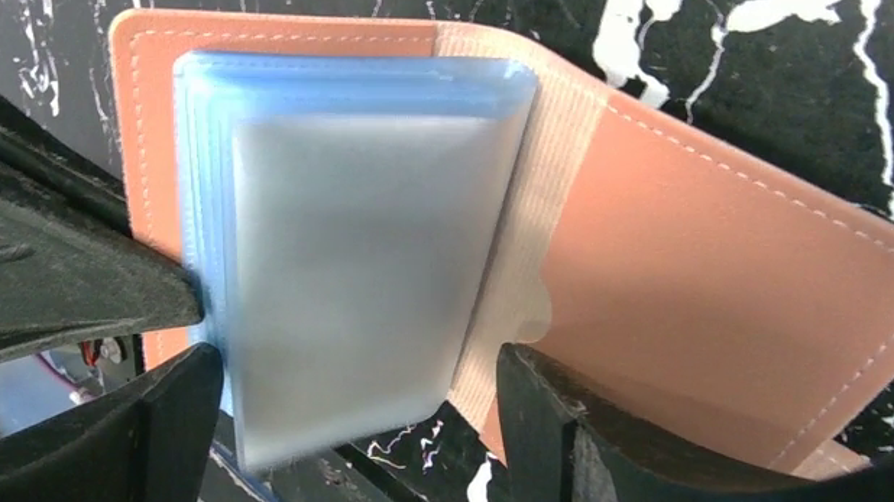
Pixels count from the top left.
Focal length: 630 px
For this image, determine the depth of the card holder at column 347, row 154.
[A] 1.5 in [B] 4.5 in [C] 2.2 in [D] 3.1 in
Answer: [B]
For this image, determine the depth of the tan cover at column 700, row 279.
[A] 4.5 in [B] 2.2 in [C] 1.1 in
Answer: [A]
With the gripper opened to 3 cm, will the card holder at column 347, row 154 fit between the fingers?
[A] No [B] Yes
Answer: [A]
